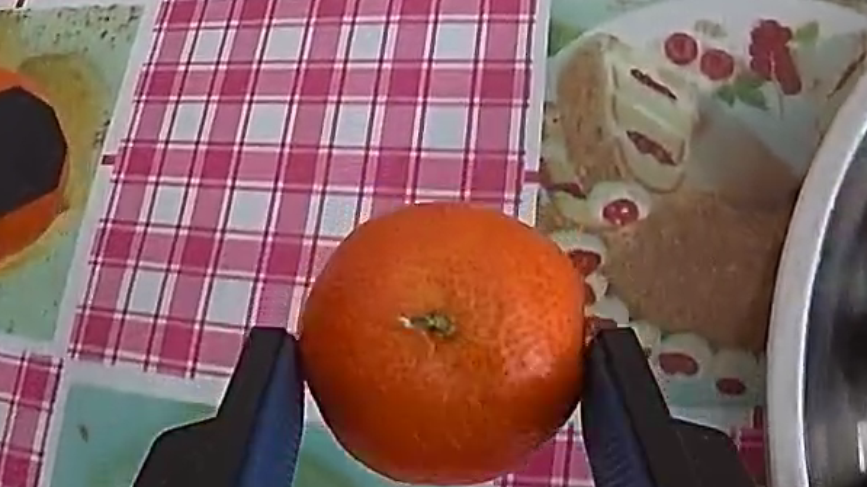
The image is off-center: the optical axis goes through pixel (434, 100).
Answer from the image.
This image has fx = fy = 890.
**how far is the tangerine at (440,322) from the camera along each axis (x right, y down, z forward)? give three numbers in cm.**
(0.1, 2.4, 10.8)

